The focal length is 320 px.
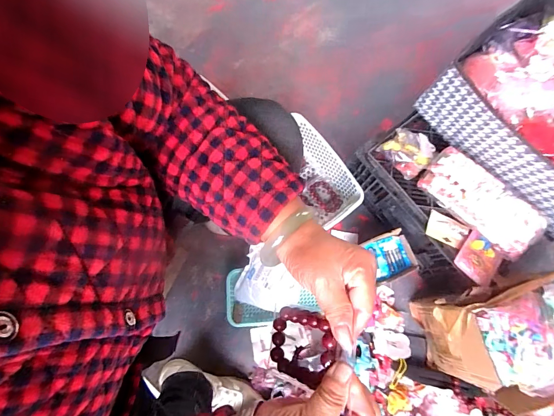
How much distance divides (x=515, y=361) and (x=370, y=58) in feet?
2.88

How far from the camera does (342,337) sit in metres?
0.26

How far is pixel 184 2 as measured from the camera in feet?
3.75

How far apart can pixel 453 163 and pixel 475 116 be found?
0.300 feet

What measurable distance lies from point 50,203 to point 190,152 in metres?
0.14

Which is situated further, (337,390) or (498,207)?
(498,207)

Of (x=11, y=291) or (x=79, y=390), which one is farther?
(x=79, y=390)

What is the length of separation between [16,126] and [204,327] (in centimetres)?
67.7

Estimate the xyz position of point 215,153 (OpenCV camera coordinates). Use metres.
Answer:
(-0.060, -0.053, 0.309)

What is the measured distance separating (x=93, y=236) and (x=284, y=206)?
0.16 meters

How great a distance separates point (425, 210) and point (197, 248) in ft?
1.81

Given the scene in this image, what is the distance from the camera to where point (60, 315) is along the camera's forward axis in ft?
0.64

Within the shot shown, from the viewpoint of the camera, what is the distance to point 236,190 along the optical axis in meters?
0.30

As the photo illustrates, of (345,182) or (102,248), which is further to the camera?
(345,182)

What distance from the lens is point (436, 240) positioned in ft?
2.19

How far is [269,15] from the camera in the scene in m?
1.04

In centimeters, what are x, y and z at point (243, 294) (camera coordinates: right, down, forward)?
(-8.0, 20.7, 75.9)

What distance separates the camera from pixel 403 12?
1.09 m

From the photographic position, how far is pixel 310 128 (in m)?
0.83

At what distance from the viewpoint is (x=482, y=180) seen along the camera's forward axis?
61.4cm

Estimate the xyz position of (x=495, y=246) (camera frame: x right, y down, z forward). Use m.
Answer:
(0.439, 0.076, 0.639)

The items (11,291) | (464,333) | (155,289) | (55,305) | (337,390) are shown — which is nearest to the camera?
(11,291)

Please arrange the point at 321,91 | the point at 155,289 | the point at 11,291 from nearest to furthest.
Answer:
the point at 11,291
the point at 155,289
the point at 321,91
